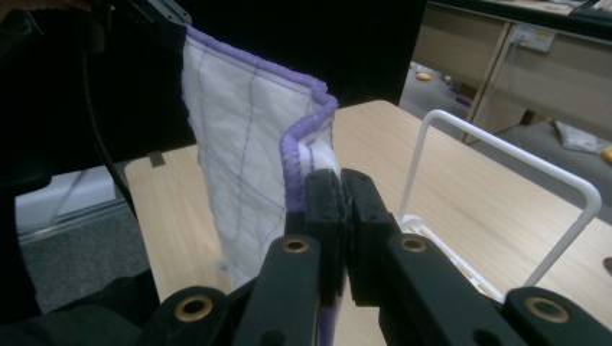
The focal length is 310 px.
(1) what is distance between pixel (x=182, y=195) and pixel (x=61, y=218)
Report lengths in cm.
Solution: 113.2
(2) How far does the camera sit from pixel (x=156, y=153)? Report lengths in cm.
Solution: 56.0
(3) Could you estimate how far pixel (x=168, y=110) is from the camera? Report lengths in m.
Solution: 1.155
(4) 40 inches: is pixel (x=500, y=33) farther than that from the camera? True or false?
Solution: True.
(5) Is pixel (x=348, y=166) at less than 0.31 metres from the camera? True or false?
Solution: False.
